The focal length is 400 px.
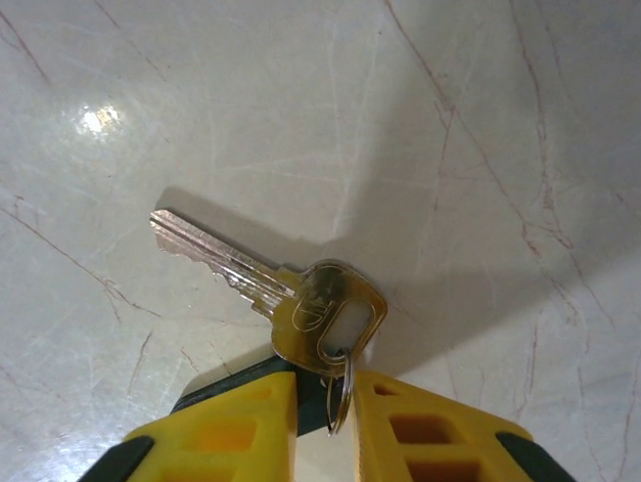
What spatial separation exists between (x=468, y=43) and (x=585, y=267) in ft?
0.165

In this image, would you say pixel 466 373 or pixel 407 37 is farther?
pixel 466 373

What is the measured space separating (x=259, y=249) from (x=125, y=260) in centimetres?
3.0

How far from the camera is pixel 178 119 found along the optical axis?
0.249 feet

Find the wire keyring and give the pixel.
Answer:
(345, 399)

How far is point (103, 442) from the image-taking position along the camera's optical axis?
10.6cm

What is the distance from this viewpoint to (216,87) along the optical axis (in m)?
0.074

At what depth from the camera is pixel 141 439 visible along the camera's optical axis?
2.52 inches

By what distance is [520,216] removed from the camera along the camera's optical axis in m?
0.079

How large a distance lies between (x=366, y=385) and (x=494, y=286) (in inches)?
1.33

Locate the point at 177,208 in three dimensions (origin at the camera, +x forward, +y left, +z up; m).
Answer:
(0.082, 0.029, 0.007)

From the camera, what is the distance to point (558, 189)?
7.7 cm

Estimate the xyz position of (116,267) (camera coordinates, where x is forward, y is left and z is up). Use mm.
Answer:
(87, 45, -6)

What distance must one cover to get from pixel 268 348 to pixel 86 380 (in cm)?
4.8

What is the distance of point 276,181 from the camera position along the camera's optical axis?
0.259 ft

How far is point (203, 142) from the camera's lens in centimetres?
7.7
